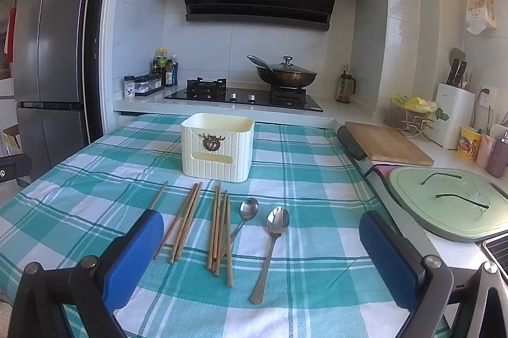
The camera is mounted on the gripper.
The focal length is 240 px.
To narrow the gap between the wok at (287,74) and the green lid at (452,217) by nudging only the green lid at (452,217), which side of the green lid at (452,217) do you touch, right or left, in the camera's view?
right
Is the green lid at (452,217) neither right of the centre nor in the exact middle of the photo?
no
